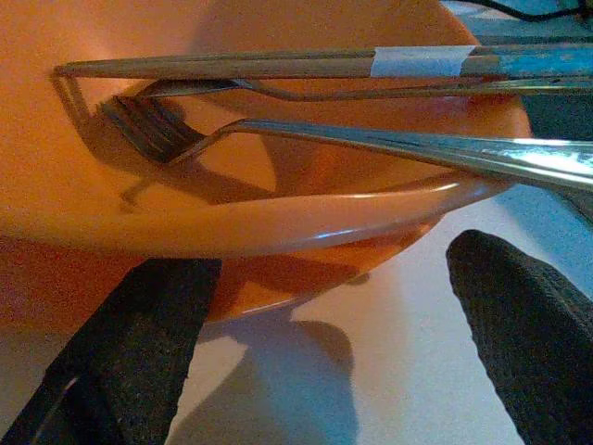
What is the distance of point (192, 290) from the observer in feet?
0.268

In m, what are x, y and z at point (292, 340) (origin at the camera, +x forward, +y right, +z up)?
(0.121, -0.002, -0.038)

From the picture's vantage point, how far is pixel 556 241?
6.42 inches

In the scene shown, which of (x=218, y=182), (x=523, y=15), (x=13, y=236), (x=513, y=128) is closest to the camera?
(x=13, y=236)

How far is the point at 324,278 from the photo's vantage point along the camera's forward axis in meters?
0.097

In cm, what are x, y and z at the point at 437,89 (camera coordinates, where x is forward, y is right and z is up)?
(10.7, 4.0, 3.8)

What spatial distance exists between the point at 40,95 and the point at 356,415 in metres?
0.143

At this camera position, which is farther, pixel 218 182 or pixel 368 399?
pixel 218 182

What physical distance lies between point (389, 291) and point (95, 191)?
4.22 inches

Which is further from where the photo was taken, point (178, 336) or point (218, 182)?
point (218, 182)

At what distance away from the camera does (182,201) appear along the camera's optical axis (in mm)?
139

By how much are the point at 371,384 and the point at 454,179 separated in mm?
71

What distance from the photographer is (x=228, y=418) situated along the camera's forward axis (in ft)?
0.341

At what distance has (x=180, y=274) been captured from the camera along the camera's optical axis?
3.00 inches

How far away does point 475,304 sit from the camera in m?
0.091

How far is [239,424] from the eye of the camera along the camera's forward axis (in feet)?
0.339

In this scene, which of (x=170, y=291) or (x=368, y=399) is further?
(x=368, y=399)

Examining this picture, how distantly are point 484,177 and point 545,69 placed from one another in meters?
0.045

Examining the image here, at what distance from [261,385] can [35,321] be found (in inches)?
2.40

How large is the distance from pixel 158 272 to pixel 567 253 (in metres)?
0.165

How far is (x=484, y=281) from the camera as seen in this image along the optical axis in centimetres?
8.7

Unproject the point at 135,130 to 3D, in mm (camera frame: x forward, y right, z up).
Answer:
(147, -64, 36)

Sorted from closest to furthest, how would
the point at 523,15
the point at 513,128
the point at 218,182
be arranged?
1. the point at 513,128
2. the point at 218,182
3. the point at 523,15
